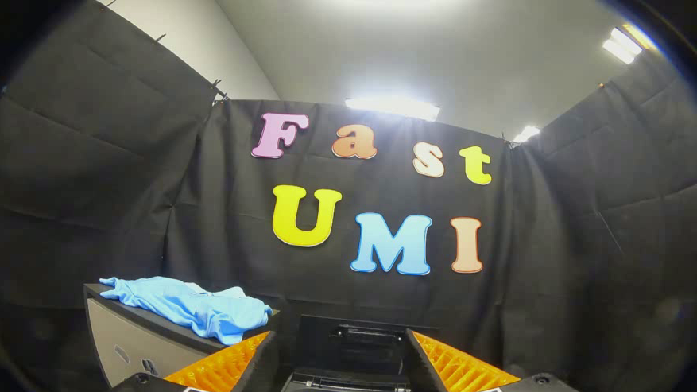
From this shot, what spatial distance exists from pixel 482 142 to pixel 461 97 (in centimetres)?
90.4

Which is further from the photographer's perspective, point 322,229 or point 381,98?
point 381,98

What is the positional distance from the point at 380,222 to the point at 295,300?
541 mm

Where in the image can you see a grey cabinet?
[137,351]

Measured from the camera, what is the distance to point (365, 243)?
1.089 meters

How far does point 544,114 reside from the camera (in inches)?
69.35

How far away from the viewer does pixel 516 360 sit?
653 mm

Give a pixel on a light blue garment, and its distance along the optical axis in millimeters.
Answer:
[190, 304], 323 millimeters

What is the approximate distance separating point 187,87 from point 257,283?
1.156m

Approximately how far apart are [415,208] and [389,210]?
0.124m

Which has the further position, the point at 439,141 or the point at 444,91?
the point at 444,91

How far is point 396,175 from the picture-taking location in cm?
122.0

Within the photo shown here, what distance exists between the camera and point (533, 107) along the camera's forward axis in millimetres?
1738

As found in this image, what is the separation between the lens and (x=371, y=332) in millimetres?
509

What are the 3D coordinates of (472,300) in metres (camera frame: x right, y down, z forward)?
(0.573, 0.531, 0.976)

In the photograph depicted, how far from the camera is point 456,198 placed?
3.856 feet

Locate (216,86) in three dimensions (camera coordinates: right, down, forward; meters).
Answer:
(-0.803, -0.813, 1.293)

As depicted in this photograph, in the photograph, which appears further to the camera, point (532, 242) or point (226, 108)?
point (226, 108)

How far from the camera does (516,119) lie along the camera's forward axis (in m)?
2.002
